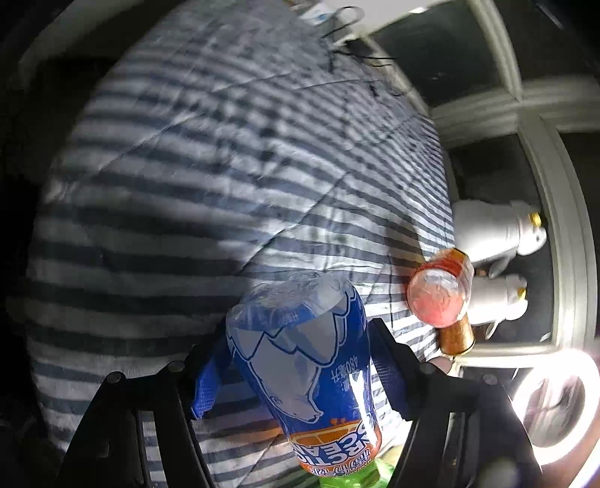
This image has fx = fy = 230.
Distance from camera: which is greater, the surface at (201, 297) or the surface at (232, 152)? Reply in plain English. From the camera's viewpoint, the farther of the surface at (201, 297) and the surface at (232, 152) is the surface at (232, 152).
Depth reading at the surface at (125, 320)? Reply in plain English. The distance between the lens and the surface at (125, 320) is 89 mm.
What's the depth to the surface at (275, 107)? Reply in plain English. From where the picture was taken, the surface at (275, 107) is about 165 mm away.
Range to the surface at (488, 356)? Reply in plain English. In this image, the depth of the surface at (488, 356) is roughly 436 mm.
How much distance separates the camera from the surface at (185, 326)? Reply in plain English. From the lens, the surface at (185, 326) is about 109 mm away.
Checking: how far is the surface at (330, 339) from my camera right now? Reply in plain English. The estimated depth of the surface at (330, 339) from the camera is 83 mm.
